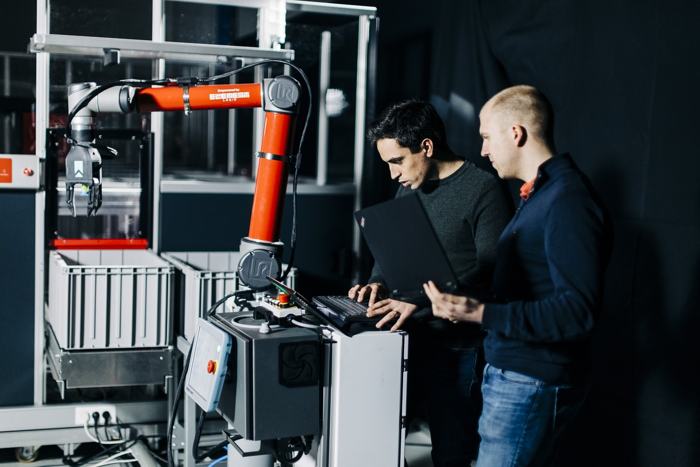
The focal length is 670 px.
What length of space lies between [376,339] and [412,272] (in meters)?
0.26

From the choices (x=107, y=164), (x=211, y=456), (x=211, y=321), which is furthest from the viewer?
(x=107, y=164)

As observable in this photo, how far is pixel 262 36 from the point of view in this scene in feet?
9.64

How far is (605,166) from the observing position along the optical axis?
2191mm

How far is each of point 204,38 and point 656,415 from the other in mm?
2437

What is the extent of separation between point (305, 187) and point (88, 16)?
3.88 ft

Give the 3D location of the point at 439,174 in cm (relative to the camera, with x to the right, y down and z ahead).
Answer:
(26, -17, 196)

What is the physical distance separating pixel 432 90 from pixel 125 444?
2.08 m

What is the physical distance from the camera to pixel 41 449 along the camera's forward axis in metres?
2.99

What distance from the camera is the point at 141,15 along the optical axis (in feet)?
9.53

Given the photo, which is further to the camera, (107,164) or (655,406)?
(107,164)

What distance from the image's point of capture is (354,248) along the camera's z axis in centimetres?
323

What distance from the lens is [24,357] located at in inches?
110

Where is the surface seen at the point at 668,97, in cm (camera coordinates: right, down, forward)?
(94, -40, 197)

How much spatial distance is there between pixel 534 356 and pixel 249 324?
2.29ft

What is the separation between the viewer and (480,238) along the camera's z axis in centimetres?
181

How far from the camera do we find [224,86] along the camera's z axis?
1909 mm

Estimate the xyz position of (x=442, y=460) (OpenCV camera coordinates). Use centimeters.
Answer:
(26, 64, 191)

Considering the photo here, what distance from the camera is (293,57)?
2.61m

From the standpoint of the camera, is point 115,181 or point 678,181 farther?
point 115,181

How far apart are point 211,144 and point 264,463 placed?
4.77 m

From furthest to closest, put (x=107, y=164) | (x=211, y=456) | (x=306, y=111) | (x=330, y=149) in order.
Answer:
(x=330, y=149), (x=306, y=111), (x=107, y=164), (x=211, y=456)
